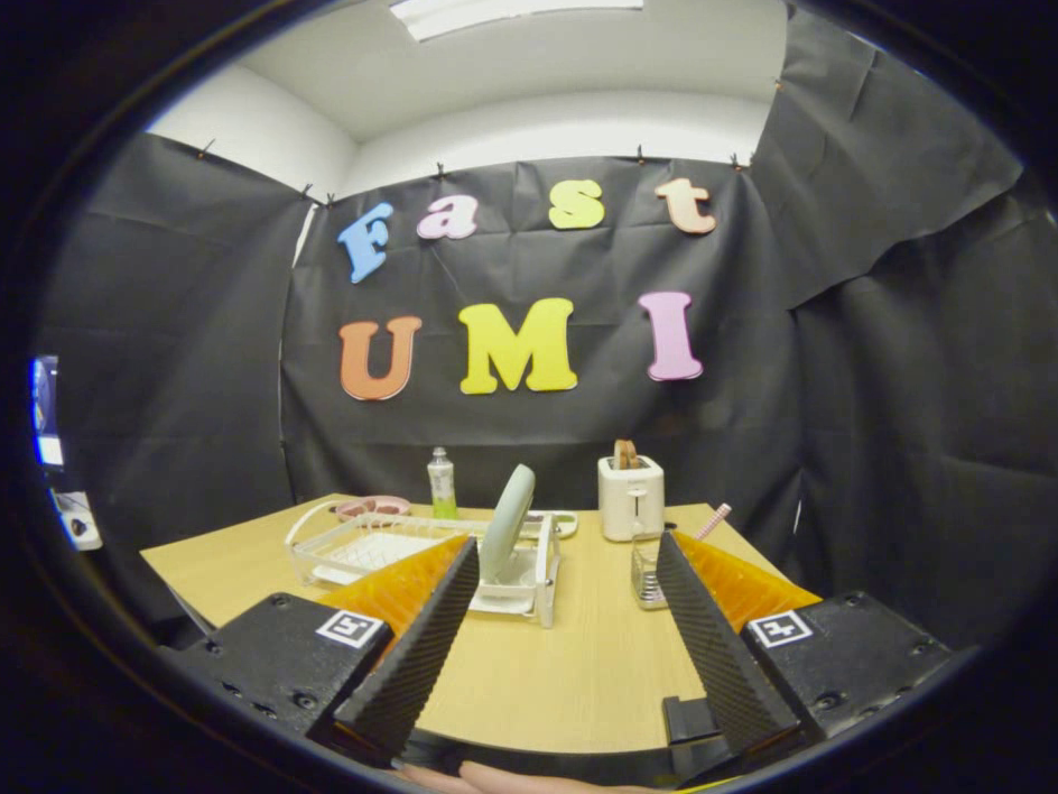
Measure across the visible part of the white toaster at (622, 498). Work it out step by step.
Real size: about 12.9 cm
Edge pixels: (598, 499), (663, 497)
Apparent size = sqrt((663 - 598)^2 + (499 - 497)^2) = 65 px
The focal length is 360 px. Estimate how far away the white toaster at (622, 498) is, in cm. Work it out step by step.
Depth = focal length * real size / apparent size = 360 * 12.9 / 65 = 71.4 cm
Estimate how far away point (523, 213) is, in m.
1.087
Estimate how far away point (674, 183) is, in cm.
107.6
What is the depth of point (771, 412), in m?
1.014
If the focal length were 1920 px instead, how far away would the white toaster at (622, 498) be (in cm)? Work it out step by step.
Depth = focal length * real size / apparent size = 1920 * 12.9 / 65 = 381.0 cm
